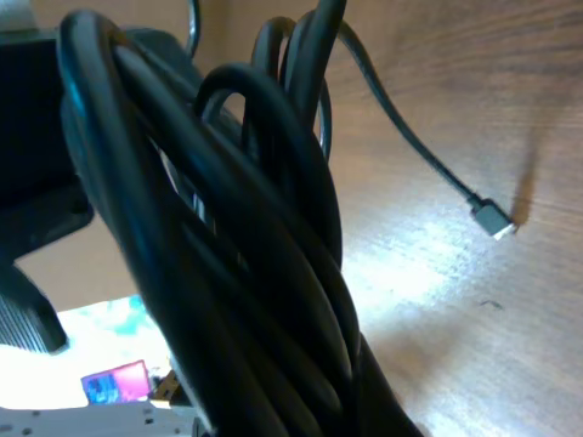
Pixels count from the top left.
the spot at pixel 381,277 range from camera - 370 mm
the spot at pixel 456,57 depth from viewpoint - 248 mm
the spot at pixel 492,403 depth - 271 mm
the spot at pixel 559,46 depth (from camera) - 189 mm
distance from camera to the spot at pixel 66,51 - 68 mm
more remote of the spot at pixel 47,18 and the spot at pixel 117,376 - the spot at pixel 117,376
